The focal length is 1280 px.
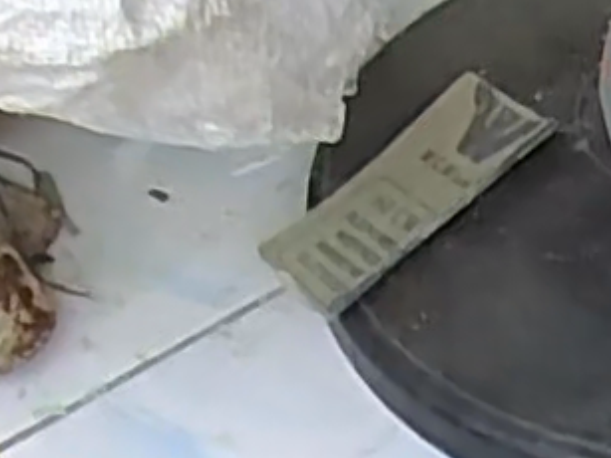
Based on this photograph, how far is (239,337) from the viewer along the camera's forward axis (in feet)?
1.976

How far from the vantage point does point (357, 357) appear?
55.6 centimetres

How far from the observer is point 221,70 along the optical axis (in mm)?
362

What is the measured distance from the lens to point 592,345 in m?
0.510

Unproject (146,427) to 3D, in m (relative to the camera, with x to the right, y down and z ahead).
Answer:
(-0.070, 0.088, 0.578)

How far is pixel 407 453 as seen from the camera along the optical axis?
1.753 ft

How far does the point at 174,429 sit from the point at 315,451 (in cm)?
6.8

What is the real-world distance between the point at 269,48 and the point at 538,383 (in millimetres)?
216

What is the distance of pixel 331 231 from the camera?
593 millimetres

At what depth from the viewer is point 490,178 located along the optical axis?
0.571 metres

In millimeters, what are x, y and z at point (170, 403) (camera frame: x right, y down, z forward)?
(-61, 78, 585)

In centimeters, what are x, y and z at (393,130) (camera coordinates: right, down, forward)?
(4.4, -4.9, 63.2)

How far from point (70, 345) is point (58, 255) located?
0.203 ft

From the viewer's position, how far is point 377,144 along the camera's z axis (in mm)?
628

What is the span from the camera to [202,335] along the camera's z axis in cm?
61.0

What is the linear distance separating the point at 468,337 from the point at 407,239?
0.060 m

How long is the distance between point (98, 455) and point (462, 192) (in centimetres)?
19.8
